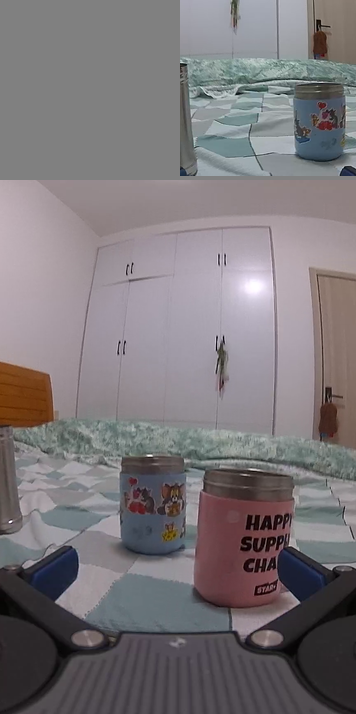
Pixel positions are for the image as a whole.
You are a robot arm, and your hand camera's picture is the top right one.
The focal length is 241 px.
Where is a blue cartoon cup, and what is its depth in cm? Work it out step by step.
Position in the image: (319, 121)
Endpoints: (293, 121), (345, 121)
Apparent span = 345 − 293 = 52 px
Real span ≈ 8.0 cm
Distance = focal length × real span ÷ apparent span = 241 × 8.0 ÷ 52 = 37.1 cm
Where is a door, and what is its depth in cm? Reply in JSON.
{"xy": [345, 1], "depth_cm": 227.1}
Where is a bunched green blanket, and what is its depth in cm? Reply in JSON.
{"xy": [265, 71], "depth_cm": 116.6}
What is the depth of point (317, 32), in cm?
229.2
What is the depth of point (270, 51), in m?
2.329
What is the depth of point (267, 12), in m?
2.258
